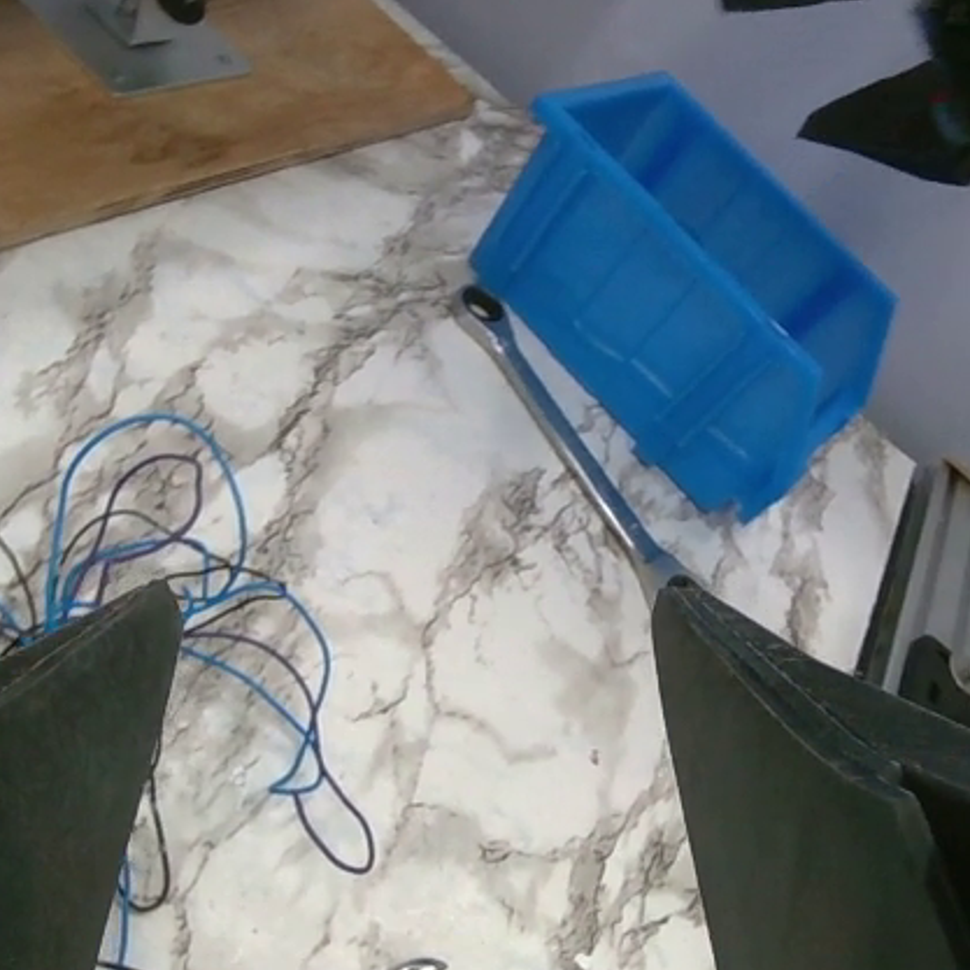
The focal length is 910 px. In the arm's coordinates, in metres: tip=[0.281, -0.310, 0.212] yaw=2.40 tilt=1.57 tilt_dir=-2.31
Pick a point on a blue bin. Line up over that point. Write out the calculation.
Blue bin: at (703, 308)
Where the gripper would land: (164, 915)
Offset right in the picture: about 0.193 m
Offset up in the picture: about 0.295 m
Picture right, in the arm's axes = (cos(yaw), sin(yaw)) = (cos(2.40), sin(2.40)) = (-0.737, 0.675)
Picture up, in the arm's axes = (-sin(yaw), cos(yaw)) = (-0.675, -0.737)
Move = offset right * picture right + offset up * picture up = 0.193 * (-0.737, 0.675) + 0.295 * (-0.675, -0.737) = (-0.341, -0.087) m
Target = tip + move = (0.281, -0.310) + (-0.341, -0.087) = (-0.060, -0.397) m
Length of the move = sqrt((-0.341)^2 + (-0.087)^2) = 0.352 m
Lined up before moving (within 0.02 m)? 0.352 >= 0.02, so no
